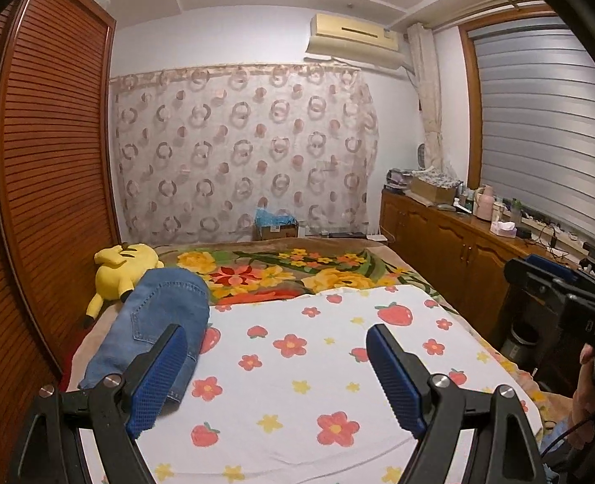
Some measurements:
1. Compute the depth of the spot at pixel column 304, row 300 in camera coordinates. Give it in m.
Estimated at 0.531 meters.
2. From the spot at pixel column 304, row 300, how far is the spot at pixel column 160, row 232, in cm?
~195.3 centimeters
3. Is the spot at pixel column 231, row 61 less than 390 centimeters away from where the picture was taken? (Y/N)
Y
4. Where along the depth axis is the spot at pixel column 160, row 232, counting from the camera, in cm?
Depth: 205.7 centimeters.
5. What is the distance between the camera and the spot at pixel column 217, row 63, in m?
1.723 meters.
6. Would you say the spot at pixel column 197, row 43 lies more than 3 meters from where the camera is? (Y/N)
N
